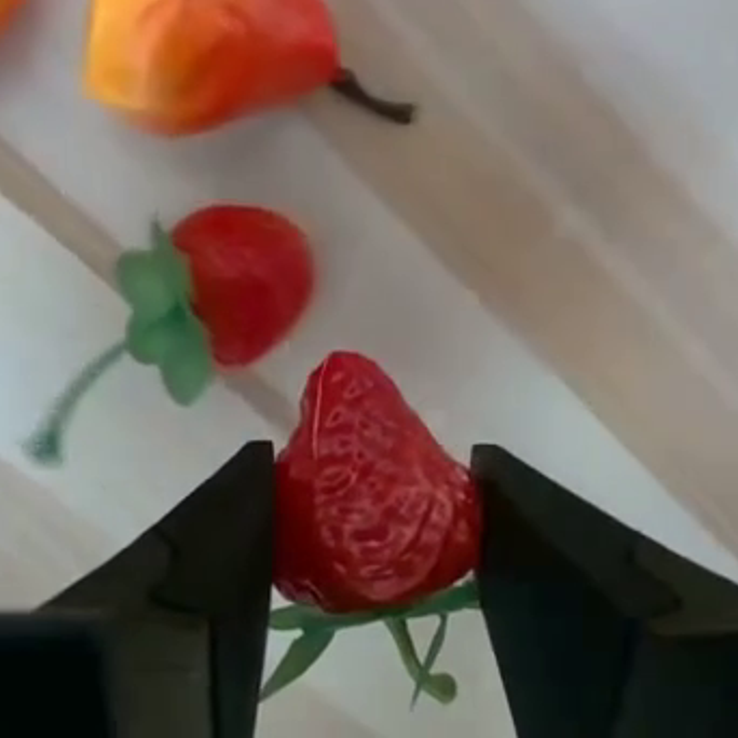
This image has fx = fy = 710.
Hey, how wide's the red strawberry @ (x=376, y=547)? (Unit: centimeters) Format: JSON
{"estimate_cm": 2.7}
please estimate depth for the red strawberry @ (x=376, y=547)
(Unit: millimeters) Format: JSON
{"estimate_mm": 88}
